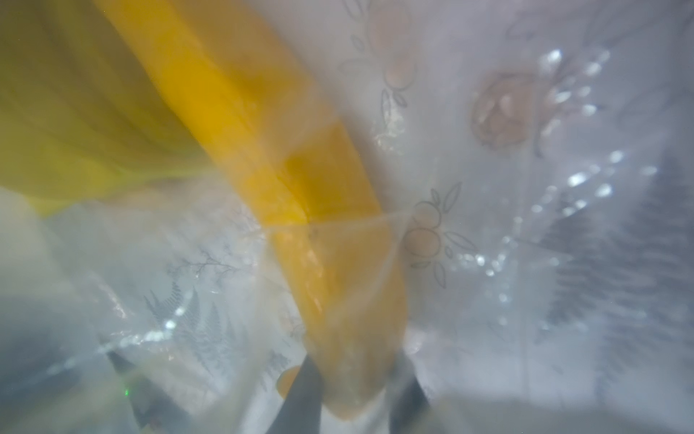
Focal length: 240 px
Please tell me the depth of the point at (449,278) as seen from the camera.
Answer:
Roughly 0.088 m
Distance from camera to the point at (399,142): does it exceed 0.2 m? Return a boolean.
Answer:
False
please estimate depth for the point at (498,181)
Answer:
Roughly 0.071 m
